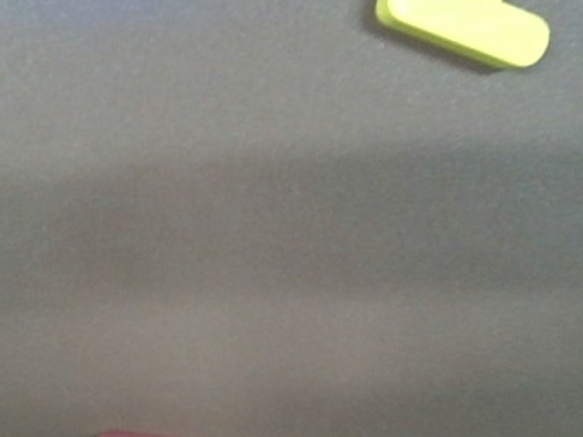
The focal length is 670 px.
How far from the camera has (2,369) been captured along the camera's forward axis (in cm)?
13.7

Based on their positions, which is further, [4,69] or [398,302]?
[398,302]

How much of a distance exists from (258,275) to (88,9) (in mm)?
62

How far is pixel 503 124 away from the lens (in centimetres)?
14.5

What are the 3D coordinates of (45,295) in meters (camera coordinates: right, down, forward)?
(-0.052, 0.016, 0.135)

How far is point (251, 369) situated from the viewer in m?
0.146

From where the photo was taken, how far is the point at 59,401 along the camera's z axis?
140 millimetres

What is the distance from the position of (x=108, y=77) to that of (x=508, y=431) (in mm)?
120

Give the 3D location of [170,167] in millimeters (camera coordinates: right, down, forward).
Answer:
(-25, -10, 135)

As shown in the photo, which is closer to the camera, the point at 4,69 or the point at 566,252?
the point at 4,69

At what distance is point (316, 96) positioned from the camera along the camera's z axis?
0.451 ft

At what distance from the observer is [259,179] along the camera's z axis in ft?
0.455

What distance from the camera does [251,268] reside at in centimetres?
14.2

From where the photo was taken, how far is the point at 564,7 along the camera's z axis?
14.3 cm

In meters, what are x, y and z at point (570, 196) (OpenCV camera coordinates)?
(0.058, -0.004, 0.150)

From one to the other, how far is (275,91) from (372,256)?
4.0 centimetres

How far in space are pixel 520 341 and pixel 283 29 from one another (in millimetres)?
86

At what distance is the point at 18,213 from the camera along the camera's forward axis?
0.132 m

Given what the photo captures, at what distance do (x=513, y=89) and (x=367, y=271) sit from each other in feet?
0.151

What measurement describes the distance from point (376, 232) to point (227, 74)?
0.147 feet
